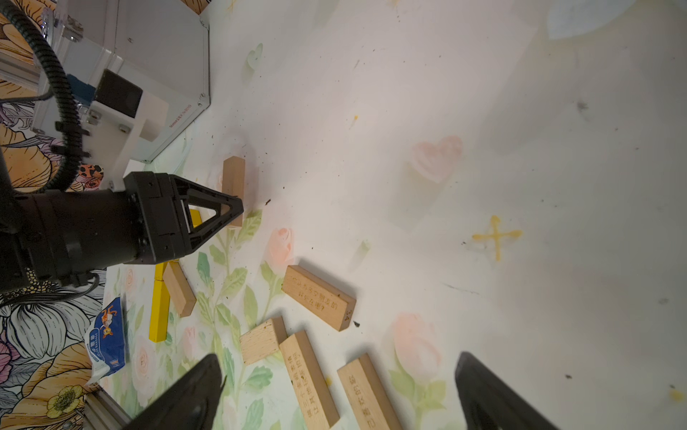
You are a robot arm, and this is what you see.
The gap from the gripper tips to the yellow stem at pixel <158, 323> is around 43.8 centimeters.
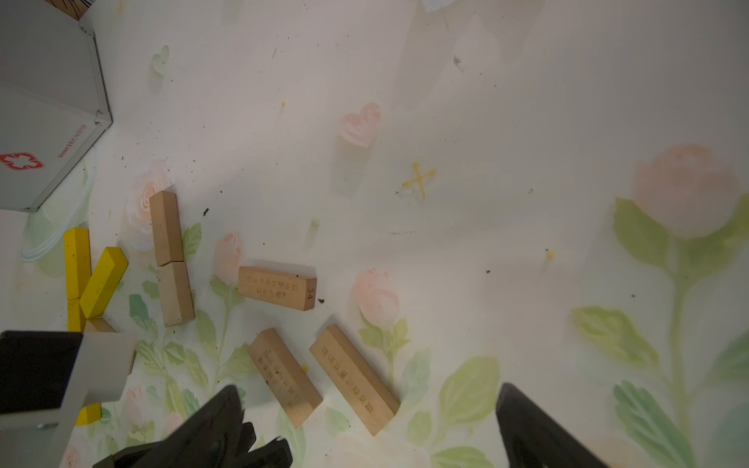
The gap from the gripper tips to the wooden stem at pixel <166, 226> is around 29.8 centimeters.
